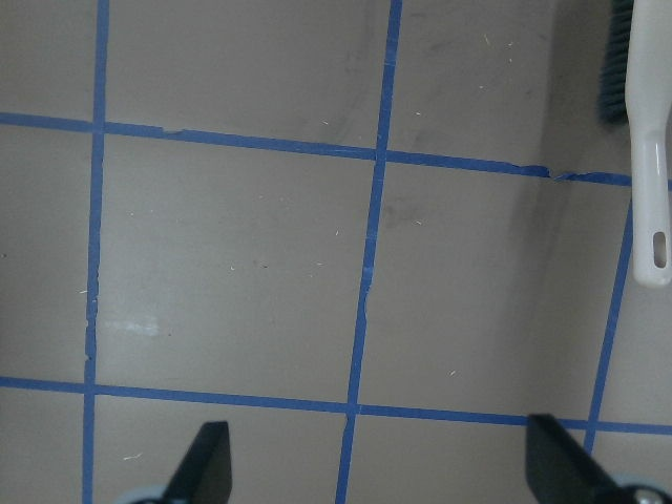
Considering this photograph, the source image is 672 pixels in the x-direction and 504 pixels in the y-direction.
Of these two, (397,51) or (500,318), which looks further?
(500,318)

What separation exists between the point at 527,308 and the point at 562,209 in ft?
0.315

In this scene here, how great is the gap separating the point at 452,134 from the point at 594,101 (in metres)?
0.130

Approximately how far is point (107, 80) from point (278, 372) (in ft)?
0.973

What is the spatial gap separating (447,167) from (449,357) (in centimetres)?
17.7

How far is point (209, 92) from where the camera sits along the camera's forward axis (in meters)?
0.415

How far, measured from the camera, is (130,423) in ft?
1.509

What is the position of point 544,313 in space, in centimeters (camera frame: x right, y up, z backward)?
(19.4, -5.6, -45.7)

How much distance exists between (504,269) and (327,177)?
0.183 metres

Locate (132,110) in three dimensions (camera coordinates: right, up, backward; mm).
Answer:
(-175, 122, -415)

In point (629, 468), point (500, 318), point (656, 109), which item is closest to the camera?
point (656, 109)

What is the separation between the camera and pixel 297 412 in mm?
464

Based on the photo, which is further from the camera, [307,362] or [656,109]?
[307,362]

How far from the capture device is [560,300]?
45.6cm

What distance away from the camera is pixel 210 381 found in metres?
0.456

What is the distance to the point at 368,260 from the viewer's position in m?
0.443

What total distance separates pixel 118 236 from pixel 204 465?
35.8 centimetres

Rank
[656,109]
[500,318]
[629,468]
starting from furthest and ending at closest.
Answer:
1. [629,468]
2. [500,318]
3. [656,109]

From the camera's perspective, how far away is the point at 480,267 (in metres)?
0.448

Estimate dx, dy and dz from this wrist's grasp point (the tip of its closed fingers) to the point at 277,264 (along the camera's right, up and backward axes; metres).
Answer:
(-0.066, 0.049, -0.280)

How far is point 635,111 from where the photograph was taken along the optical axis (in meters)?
0.382

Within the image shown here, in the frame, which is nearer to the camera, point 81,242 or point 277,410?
point 81,242

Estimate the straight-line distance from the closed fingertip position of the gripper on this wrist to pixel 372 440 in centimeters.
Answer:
33.5

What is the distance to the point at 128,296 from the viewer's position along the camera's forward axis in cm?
44.1

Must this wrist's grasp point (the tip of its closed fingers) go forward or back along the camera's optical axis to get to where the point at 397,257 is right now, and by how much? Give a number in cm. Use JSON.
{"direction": "forward", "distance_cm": 28.4}

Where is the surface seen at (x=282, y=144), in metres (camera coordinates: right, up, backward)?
(-0.047, 0.095, -0.424)

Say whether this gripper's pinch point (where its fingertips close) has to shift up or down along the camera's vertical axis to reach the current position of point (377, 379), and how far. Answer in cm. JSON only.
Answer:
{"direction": "down", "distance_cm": 6.1}
